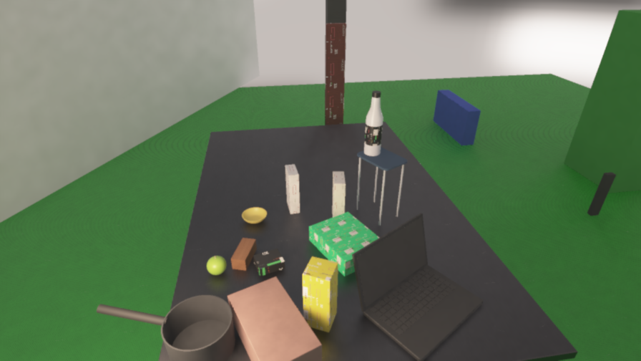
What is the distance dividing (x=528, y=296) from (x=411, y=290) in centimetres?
34.9

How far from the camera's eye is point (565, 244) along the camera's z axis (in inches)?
93.77

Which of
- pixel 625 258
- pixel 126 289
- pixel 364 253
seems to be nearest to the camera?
pixel 364 253

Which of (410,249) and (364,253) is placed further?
(410,249)

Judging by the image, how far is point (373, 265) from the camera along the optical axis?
1076 mm

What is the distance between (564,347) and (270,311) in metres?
0.772

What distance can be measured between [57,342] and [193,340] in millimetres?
1218

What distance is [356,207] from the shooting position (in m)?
1.532

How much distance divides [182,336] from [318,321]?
1.196 ft

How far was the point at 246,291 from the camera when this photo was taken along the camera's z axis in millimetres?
1036

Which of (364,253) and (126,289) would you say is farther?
(126,289)

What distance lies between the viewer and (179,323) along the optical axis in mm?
1011

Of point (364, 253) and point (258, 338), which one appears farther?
point (364, 253)

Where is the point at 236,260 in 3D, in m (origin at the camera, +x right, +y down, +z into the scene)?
(-0.270, 0.256, 1.220)

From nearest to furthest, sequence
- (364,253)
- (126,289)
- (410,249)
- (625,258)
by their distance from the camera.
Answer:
(364,253) → (410,249) → (126,289) → (625,258)

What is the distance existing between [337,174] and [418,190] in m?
0.451

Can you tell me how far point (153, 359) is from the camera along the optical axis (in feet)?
5.564

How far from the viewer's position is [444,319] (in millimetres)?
1052

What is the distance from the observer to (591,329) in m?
1.836

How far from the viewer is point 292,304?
99.9 cm

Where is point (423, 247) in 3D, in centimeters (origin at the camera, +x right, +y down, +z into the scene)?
(33.0, 21.4, 121.6)

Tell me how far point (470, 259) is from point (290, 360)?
725mm

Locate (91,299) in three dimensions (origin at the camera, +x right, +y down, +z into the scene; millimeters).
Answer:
(-1201, 624, 1993)
